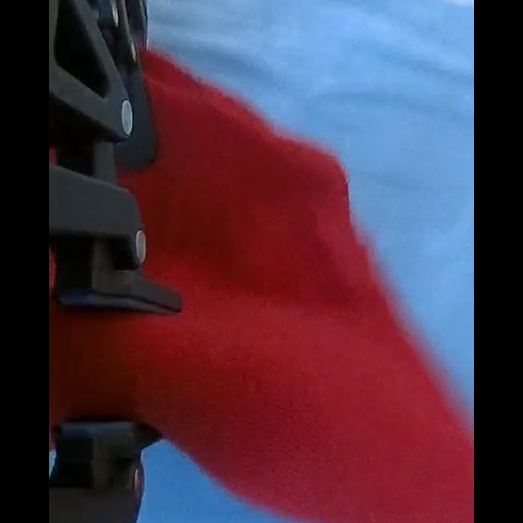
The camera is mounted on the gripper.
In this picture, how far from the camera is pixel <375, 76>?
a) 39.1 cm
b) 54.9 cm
b
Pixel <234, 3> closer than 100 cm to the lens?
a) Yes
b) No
a
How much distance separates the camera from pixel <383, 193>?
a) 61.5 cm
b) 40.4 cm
b
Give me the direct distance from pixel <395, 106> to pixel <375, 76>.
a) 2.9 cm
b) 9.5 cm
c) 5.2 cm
c
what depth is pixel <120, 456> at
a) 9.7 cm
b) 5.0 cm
a
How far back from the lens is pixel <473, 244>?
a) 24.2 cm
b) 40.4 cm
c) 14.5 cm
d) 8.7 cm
b
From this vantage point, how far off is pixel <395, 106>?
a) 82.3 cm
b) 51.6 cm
b
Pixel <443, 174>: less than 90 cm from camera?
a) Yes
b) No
a
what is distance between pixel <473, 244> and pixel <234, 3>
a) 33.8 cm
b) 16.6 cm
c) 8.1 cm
a
